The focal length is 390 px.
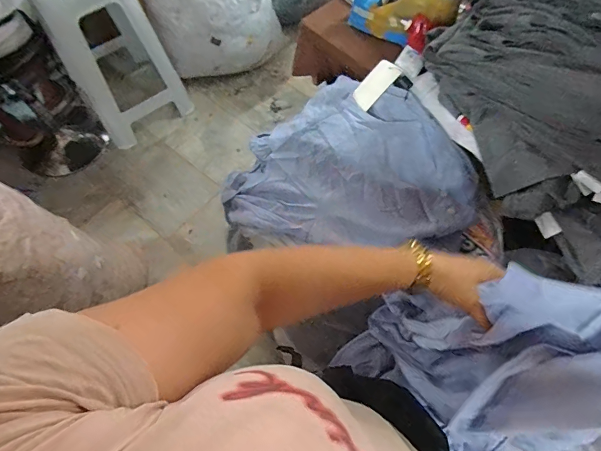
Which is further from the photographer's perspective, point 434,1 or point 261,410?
point 434,1

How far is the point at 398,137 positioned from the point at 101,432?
0.554 meters

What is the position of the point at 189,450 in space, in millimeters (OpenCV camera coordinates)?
(-52, 105, 180)

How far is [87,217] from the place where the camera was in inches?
62.26

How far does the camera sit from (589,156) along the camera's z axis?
47.1 centimetres

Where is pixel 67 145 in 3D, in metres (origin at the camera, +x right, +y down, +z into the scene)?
(-0.988, -0.338, 1.648)

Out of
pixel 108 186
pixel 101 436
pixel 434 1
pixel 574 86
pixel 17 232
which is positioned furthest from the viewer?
pixel 108 186

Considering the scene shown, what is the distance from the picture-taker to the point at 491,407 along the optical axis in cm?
42.8

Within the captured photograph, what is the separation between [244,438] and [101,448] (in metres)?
0.066

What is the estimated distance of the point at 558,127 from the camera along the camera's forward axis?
0.493 m

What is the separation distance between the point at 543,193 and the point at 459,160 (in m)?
0.140

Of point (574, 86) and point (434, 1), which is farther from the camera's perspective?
point (434, 1)

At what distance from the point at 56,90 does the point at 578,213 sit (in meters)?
2.309

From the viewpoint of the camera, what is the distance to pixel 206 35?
164.4 cm

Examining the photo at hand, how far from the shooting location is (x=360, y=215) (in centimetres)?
61.7

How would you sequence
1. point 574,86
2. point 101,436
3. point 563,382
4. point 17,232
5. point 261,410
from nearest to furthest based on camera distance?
point 101,436 < point 261,410 < point 563,382 < point 574,86 < point 17,232

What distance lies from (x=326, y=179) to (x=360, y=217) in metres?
0.084

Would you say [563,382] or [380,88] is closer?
[563,382]

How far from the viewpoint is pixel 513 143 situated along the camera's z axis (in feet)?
1.771

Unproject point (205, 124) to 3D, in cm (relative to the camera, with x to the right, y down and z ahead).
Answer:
(-42.7, -45.3, 173.7)

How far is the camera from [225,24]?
164.1cm

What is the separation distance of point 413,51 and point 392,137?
6.94 inches

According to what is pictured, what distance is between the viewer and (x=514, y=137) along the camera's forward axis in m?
0.537
